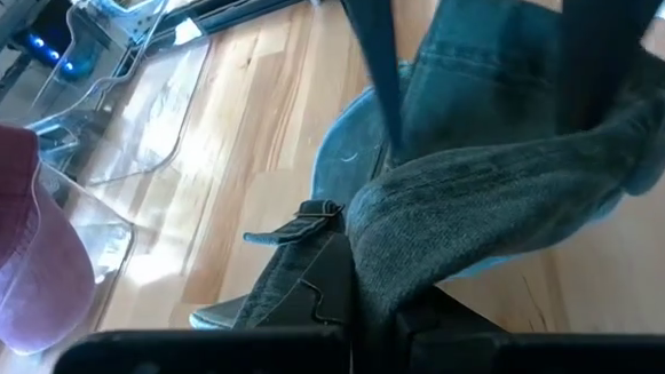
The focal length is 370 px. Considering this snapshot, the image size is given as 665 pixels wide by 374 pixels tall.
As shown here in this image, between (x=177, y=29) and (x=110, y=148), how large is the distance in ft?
0.701

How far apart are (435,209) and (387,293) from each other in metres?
0.024

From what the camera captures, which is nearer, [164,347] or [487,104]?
[164,347]

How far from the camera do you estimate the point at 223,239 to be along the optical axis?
31.6 centimetres

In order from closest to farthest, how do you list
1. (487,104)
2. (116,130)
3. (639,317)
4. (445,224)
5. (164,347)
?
(164,347) < (445,224) < (487,104) < (639,317) < (116,130)

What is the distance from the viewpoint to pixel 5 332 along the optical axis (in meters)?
0.301

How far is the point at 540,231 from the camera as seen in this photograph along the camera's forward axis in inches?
3.45

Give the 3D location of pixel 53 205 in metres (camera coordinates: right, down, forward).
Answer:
(-0.232, 0.015, 0.302)

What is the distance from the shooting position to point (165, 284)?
1.038ft

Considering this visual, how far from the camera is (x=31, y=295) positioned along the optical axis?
293 millimetres

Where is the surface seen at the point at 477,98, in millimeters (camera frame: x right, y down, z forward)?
(46, -28, 118)

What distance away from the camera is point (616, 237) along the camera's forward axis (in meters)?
0.197

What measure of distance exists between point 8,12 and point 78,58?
2.897m

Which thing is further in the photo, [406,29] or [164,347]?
[406,29]

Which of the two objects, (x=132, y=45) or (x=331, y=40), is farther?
(x=132, y=45)

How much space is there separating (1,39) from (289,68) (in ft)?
10.394

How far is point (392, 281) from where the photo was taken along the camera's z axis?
75 mm

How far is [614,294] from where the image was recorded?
18.4 cm

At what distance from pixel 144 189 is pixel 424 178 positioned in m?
0.386

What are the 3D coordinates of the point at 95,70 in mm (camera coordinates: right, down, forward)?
(-363, -179, 561)

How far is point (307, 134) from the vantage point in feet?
1.121

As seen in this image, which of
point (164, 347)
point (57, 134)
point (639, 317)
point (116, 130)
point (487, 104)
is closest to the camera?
point (164, 347)

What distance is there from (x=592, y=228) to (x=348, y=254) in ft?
0.592
